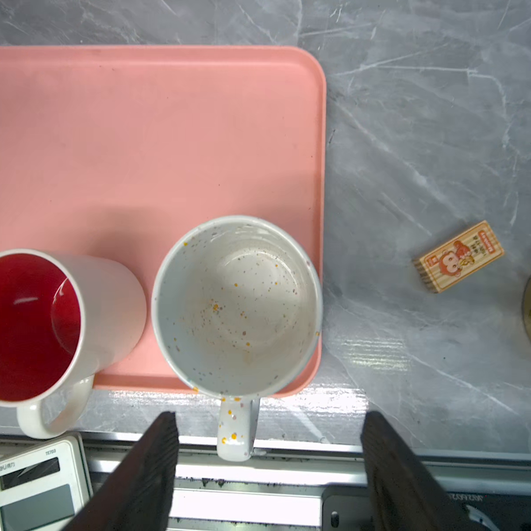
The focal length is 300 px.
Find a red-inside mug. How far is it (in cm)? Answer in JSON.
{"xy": [16, 326], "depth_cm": 21.2}
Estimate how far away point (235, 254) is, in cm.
24.1
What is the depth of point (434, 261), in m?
0.232
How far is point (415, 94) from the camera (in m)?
0.257
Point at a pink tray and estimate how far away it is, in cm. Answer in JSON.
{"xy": [90, 137], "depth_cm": 26.5}
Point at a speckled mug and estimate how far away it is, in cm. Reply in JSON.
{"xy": [236, 308], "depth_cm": 24.1}
